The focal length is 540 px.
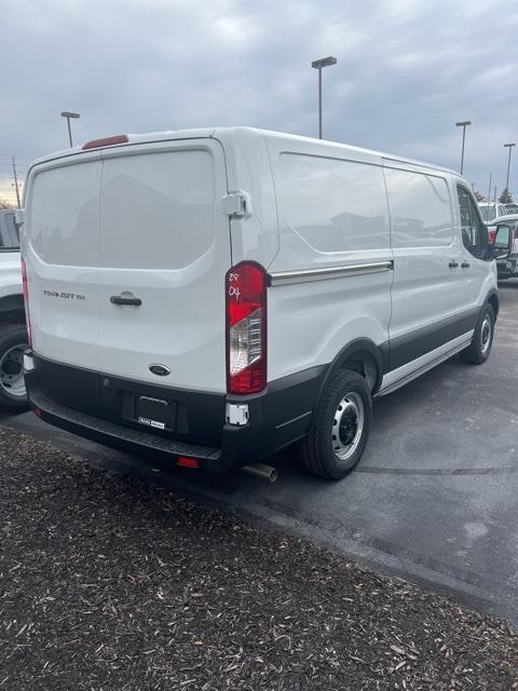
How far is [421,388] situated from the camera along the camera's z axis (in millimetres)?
6238

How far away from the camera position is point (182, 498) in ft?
12.1

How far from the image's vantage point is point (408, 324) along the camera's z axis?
4.78m

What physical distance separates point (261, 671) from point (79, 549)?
136 centimetres

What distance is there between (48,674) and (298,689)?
3.38 ft

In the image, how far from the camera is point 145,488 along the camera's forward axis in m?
3.85

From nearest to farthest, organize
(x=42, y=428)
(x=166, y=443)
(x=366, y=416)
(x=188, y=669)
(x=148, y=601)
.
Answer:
(x=188, y=669) < (x=148, y=601) < (x=166, y=443) < (x=366, y=416) < (x=42, y=428)

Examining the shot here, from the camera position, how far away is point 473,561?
9.84 ft

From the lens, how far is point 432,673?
7.32 ft

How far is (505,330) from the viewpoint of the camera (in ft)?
31.5

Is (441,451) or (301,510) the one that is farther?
(441,451)

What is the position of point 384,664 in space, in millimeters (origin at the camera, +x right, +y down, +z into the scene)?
(524, 1330, 2271)

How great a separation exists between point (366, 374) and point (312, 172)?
1676 mm

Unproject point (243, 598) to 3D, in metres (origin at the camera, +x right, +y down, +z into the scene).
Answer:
(-0.08, 1.25, 2.68)

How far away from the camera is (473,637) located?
2420 mm

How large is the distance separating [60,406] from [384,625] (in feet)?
8.25

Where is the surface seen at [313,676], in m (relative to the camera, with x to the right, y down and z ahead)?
(0.22, 1.35, 2.22)

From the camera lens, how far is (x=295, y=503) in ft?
12.0

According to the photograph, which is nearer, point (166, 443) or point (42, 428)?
point (166, 443)

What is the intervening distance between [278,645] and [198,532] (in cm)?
102

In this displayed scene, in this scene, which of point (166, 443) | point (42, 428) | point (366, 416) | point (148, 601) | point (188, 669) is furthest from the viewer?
point (42, 428)

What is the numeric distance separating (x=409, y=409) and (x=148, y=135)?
3.75 metres

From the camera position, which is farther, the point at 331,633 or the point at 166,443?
the point at 166,443
